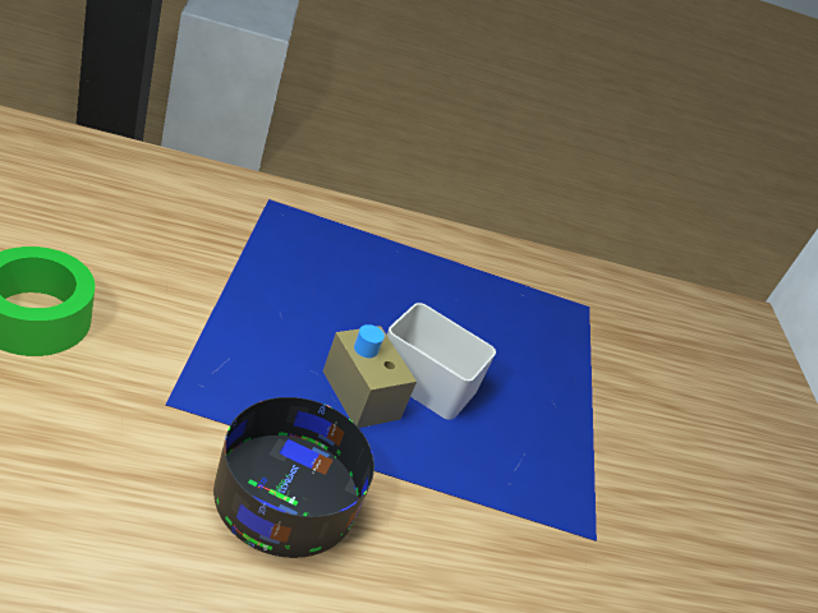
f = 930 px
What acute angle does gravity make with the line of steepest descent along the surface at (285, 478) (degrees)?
90 deg
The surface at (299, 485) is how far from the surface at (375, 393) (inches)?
5 inches
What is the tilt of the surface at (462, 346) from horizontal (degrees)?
90 deg
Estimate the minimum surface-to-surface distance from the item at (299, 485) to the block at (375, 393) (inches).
2 inches
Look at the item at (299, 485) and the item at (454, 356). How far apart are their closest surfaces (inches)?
5 inches
